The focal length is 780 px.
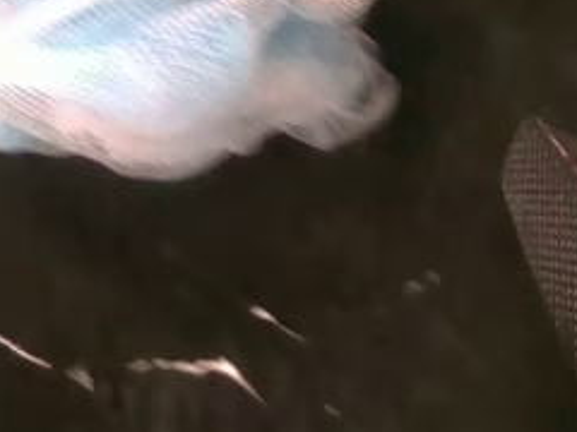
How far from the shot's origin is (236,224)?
0.237 meters

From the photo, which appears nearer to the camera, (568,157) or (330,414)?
(568,157)

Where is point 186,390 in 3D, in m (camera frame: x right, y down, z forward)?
(-0.031, 0.052, 0.233)

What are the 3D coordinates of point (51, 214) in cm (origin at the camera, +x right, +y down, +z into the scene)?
(-7.7, 0.0, 24.7)

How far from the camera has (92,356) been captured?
0.784ft

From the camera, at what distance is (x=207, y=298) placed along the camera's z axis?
0.235m

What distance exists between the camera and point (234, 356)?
0.760ft

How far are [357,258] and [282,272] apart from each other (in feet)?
0.072

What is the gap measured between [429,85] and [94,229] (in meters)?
0.111

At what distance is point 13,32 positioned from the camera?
15.3cm

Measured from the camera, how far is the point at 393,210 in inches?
9.02

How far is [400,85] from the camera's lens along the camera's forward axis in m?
0.233

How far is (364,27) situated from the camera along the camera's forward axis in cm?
23.7

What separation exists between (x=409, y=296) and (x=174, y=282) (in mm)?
69

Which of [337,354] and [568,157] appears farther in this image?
[337,354]

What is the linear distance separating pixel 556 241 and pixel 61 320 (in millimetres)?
167

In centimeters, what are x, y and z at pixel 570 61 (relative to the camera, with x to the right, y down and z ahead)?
(7.6, -4.3, 22.5)

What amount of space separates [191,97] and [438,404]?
0.114m

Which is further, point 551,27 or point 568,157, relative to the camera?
point 551,27

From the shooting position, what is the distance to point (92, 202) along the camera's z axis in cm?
24.6

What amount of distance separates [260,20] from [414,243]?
93 millimetres
